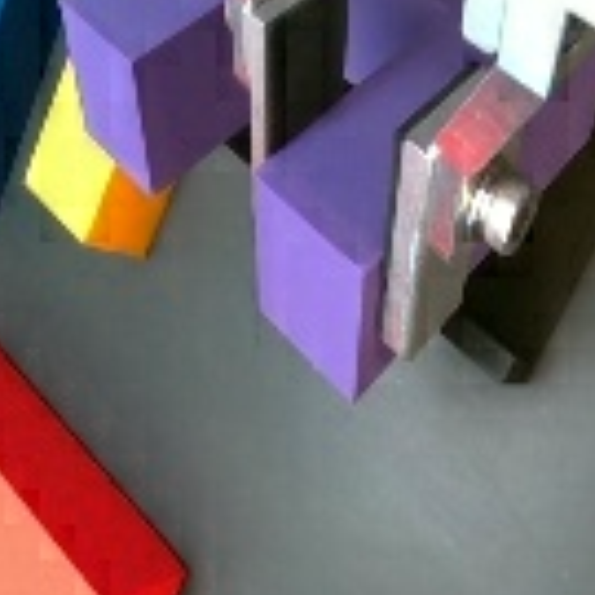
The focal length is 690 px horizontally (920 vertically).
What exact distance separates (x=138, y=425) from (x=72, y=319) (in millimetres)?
51

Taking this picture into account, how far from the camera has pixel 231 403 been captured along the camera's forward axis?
0.274 m

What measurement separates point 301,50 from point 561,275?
4.50 inches

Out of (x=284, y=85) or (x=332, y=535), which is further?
(x=332, y=535)

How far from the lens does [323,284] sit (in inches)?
5.71

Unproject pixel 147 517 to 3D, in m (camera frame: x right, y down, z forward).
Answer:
(-0.063, 0.070, 0.287)

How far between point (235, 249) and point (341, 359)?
0.441 ft

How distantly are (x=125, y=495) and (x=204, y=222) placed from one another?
9.4 centimetres

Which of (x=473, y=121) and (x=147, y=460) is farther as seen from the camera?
(x=147, y=460)

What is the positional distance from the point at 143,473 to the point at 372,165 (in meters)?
0.178

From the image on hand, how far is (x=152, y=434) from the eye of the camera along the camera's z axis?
28.9cm

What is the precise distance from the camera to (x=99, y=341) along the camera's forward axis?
0.998ft

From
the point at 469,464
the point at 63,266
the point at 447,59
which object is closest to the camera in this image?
the point at 447,59

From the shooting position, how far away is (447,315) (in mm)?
142

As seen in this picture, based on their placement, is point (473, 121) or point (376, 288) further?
point (376, 288)

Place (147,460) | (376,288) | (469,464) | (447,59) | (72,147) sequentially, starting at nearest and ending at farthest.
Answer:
(376,288) → (447,59) → (469,464) → (72,147) → (147,460)

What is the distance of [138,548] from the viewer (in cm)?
26.5

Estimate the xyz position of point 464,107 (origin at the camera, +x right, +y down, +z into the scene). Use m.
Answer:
(0.028, -0.024, 0.119)

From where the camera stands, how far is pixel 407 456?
243mm

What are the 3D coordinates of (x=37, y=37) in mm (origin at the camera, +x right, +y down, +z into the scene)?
(-116, -87, 319)

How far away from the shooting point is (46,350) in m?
0.317

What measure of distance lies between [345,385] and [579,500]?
0.355 ft

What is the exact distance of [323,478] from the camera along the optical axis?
0.255m
